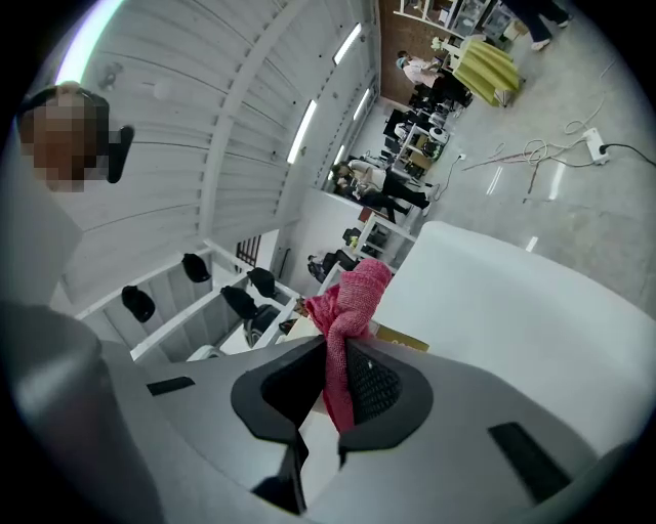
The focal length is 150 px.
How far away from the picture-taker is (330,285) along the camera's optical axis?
4.037ft

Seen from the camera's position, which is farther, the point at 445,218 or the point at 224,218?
the point at 224,218

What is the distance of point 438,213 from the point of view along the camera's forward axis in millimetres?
1866

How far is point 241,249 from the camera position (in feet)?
14.422

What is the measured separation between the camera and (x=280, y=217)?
12.765ft

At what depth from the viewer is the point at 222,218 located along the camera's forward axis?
7.221 feet

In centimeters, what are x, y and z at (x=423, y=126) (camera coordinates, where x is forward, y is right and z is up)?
(260.2, 202.3, 308.4)

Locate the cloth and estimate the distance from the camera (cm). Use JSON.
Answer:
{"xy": [353, 298], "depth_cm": 10.5}

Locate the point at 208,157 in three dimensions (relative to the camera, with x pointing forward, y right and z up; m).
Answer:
(1.387, -1.586, 1.285)

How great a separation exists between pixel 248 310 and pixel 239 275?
346 mm

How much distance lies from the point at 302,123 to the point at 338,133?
2687 millimetres

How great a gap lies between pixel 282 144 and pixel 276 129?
0.417m

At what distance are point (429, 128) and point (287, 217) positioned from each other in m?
4.300

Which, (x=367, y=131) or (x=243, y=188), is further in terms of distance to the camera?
(x=367, y=131)

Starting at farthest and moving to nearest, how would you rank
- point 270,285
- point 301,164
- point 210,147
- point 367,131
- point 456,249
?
1. point 367,131
2. point 301,164
3. point 210,147
4. point 270,285
5. point 456,249

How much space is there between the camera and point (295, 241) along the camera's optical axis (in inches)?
196.59

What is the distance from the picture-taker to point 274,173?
2879mm

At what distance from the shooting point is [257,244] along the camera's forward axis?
419.5cm
